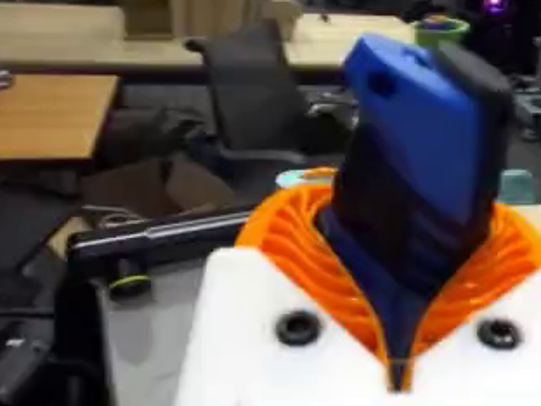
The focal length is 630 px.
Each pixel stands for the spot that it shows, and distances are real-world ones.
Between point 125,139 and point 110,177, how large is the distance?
193.9 centimetres

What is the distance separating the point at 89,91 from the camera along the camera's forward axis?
1.83 meters

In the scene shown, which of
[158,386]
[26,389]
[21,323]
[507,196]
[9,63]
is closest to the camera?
[158,386]

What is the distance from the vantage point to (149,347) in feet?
1.08

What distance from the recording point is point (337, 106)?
9.491 ft

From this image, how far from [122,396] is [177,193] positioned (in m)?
0.86

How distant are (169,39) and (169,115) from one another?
925mm

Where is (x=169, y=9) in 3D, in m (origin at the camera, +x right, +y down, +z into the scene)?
(-0.387, -0.752, 2.517)

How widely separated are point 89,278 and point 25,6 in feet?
9.46

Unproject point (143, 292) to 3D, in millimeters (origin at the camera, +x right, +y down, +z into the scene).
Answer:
(-61, 43, 332)

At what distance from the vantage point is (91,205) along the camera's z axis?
3.736 ft

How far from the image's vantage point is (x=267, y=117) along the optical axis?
6.359 ft

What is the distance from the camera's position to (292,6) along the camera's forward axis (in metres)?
2.52

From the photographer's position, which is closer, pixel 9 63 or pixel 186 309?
pixel 186 309

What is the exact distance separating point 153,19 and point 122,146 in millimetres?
703

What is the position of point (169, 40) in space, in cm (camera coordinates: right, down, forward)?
(-37.5, -61.4, 245.4)

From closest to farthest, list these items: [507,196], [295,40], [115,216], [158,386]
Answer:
[158,386] < [115,216] < [507,196] < [295,40]

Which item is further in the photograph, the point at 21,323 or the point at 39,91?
the point at 39,91

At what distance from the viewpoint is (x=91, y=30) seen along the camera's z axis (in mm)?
2551

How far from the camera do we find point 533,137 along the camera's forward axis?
12.494 ft

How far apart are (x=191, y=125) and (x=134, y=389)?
299.8 cm

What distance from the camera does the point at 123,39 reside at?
2.46 m

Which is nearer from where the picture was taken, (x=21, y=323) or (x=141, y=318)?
(x=141, y=318)
